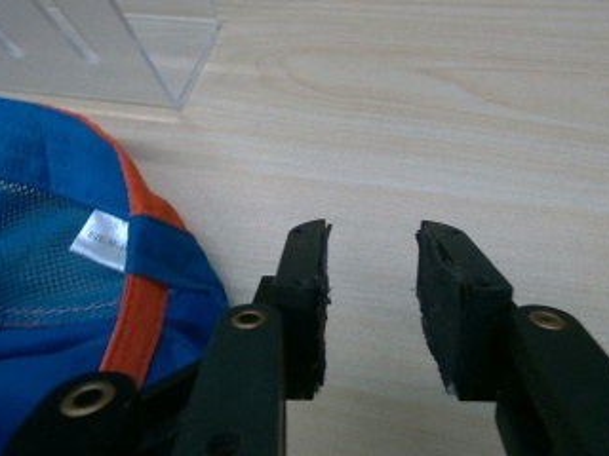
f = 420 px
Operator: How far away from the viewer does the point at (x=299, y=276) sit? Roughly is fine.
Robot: ~3 inches
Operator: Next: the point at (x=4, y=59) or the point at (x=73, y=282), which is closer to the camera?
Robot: the point at (x=73, y=282)
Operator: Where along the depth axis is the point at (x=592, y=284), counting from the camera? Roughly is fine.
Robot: ~6 inches
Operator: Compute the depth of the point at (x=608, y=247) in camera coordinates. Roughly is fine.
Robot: ~6 inches
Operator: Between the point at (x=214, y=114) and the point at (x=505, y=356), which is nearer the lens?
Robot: the point at (x=505, y=356)
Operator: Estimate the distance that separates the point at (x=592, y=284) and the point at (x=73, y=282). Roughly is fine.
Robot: ~8 inches
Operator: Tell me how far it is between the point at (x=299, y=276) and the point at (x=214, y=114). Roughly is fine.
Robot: ~6 inches
